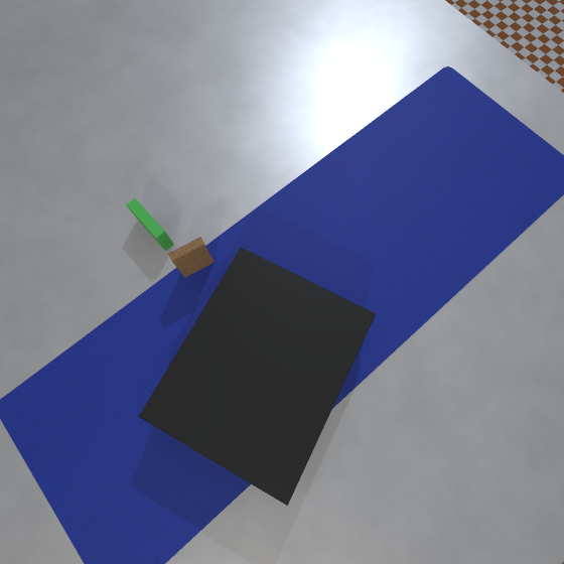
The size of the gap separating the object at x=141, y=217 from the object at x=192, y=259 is 30 mm.
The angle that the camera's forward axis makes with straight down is 18°.
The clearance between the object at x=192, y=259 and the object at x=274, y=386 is 32 mm.
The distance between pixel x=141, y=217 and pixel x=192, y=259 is 73 mm.
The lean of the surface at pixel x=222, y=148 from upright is 90°.
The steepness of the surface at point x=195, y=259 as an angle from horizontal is 90°.
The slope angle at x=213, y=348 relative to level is 0°.
